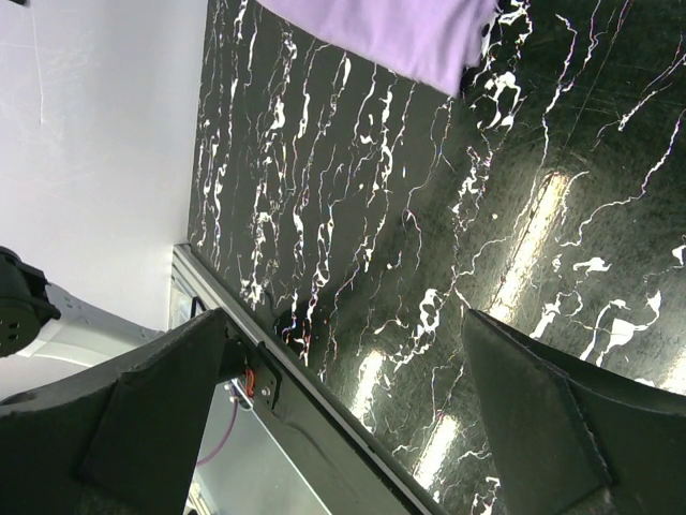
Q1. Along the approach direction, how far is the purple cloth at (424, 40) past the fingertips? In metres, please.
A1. About 0.282 metres.

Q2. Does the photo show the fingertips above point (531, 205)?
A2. No.

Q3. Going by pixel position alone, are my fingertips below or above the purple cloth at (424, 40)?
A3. Below.

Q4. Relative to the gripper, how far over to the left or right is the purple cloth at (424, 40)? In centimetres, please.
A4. 6.7 centimetres right.

